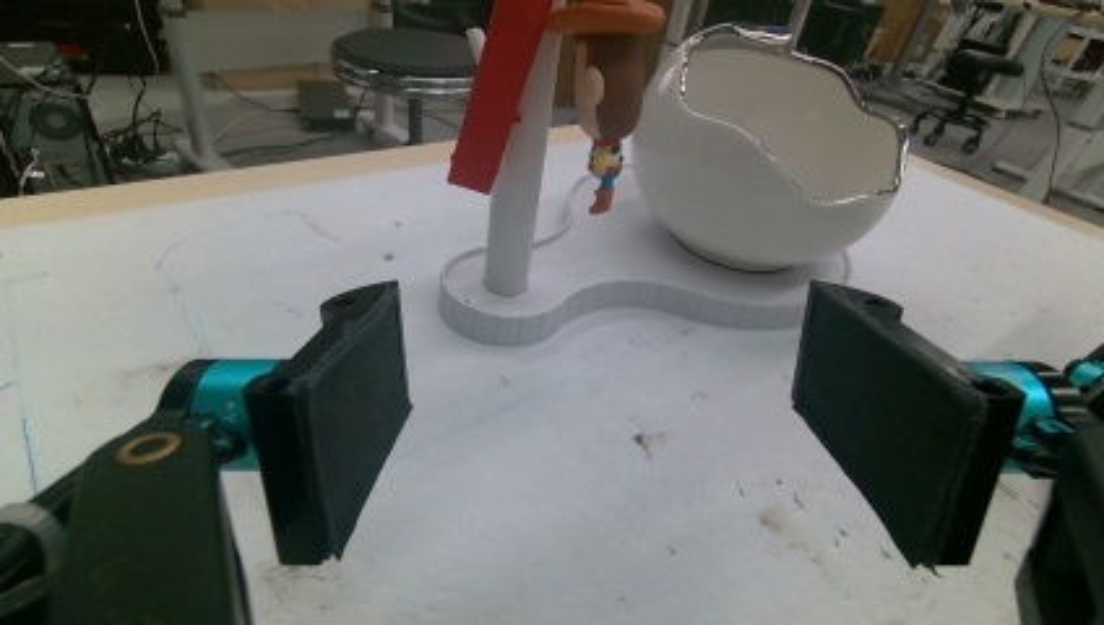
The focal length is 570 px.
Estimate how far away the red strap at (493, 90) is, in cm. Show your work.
Real size ~ 1.5 cm
Edge pixels: (475, 85), (520, 98)
Apparent size = sqrt((520 - 475)**2 + (98 - 85)**2) = 47 px
Depth = focal length * real size / apparent size = 570 * 1.5 / 47 = 18.2 cm
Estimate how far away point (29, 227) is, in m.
0.262
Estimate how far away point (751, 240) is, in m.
0.265
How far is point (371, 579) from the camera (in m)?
0.154
